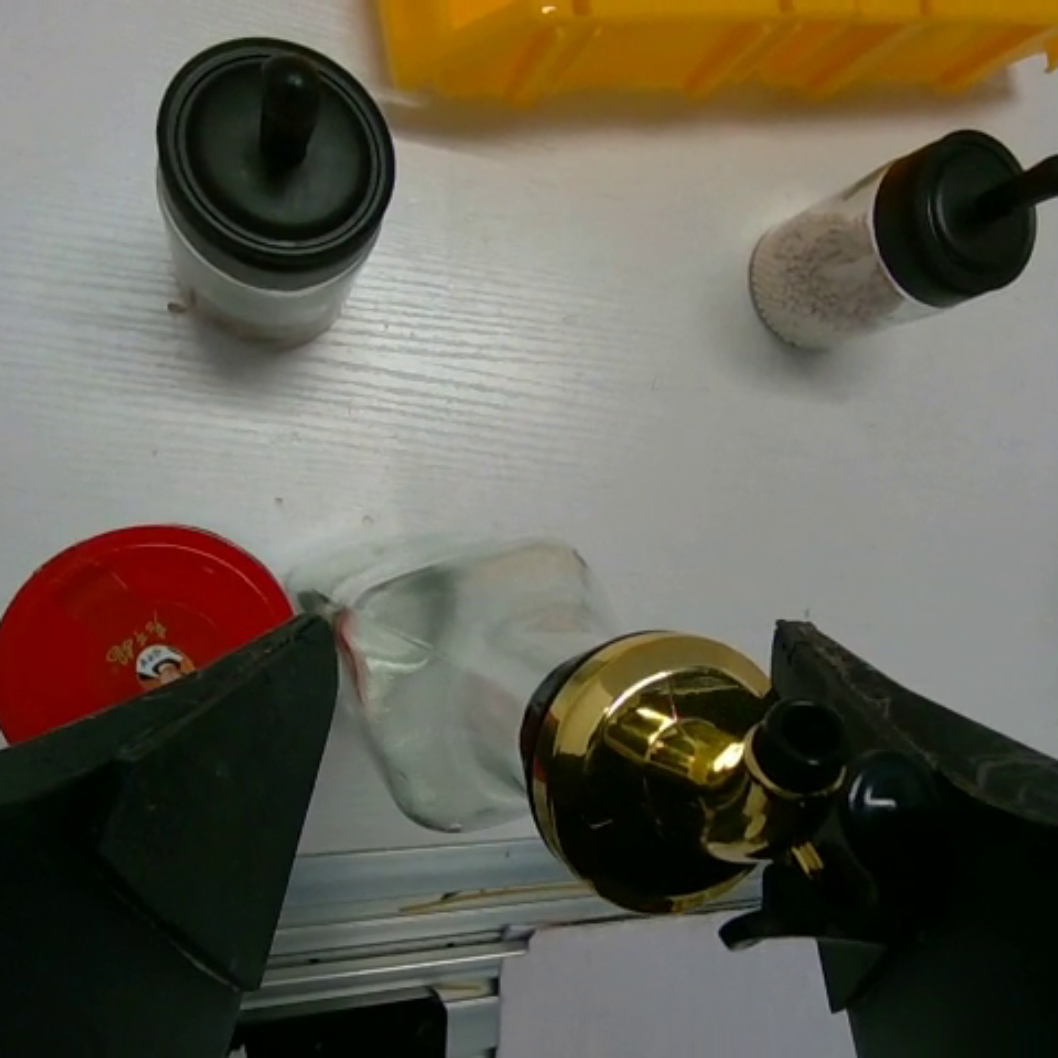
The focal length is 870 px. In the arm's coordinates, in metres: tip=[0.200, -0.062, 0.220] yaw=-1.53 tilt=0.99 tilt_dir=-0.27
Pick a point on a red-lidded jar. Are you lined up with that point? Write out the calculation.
Red-lidded jar: pixel (124, 629)
Going straight down, the gripper lands at: (549, 634)
Gap right in the image ≈ -0.071 m
Gap up in the image ≈ -0.003 m
Image right, in the arm's axes = (cos(yaw), sin(yaw)) = (cos(-1.53), sin(-1.53)) = (0.041, -0.999)
Image up, in the arm's axes = (-sin(yaw), cos(yaw)) = (0.999, 0.041)
Move = gap right × image right + gap up × image up = -0.071 × (0.041, -0.999) + (-0.003) × (0.999, 0.041) = (-0.006, 0.071) m
Target = tip + move = (0.200, -0.062) + (-0.006, 0.071) = (0.194, 0.009) m
Length of the move = √((-0.006)² + 0.071²) = 0.071 m
Lined up (within 0.02 m)? 0.071 ≥ 0.02, so no
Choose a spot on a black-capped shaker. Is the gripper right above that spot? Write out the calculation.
Black-capped shaker: pixel (274, 155)
Going straight down, the gripper lands at: (549, 634)
Gap right in the image ≈ -0.040 m
Gap up in the image ≈ 0.118 m
Image right, in the arm's axes = (cos(yaw), sin(yaw)) = (cos(-1.53), sin(-1.53)) = (0.041, -0.999)
Image up, in the arm's axes = (-sin(yaw), cos(yaw)) = (0.999, 0.041)
Move = gap right × image right + gap up × image up = -0.040 × (0.041, -0.999) + 0.118 × (0.999, 0.041) = (0.116, 0.045) m
Target = tip + move = (0.200, -0.062) + (0.116, 0.045) = (0.316, -0.017) m
Length of the move = √(0.116² + 0.045²) = 0.124 m
Lined up (within 0.02 m)? 0.124 ≥ 0.02, so no
